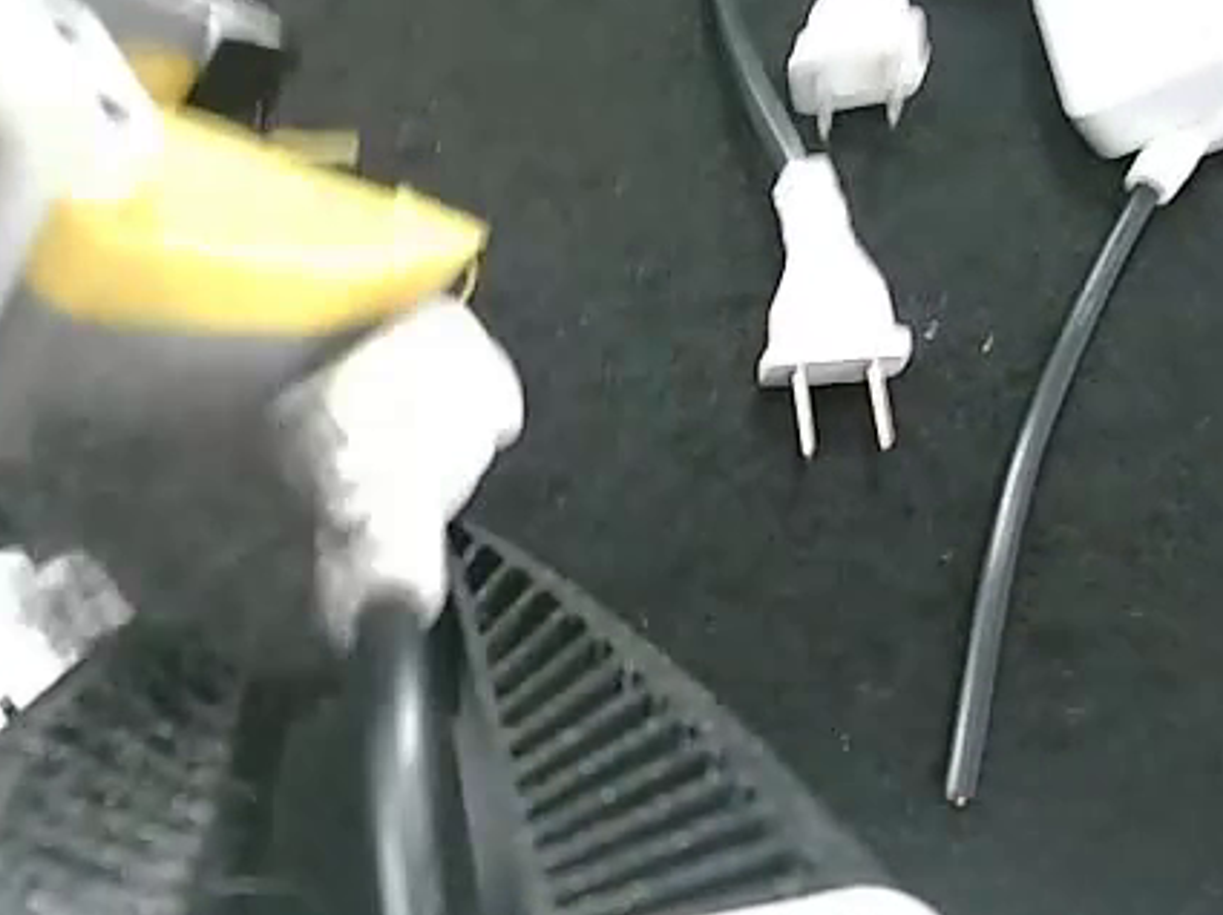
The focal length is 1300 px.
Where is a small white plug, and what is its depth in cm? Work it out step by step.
Pixel: (861, 50)
Edges: (811, 17), (928, 65)
Size in the image = √((928 − 811)² + (65 − 17)²) = 126 px
Physical size ≈ 2.4 cm
Distance = focal length × physical size ÷ size in the image = 1300 × 2.4 ÷ 126 = 24.8 cm
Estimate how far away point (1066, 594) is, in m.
0.218
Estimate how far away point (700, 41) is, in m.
0.262
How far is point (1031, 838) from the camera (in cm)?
20.0
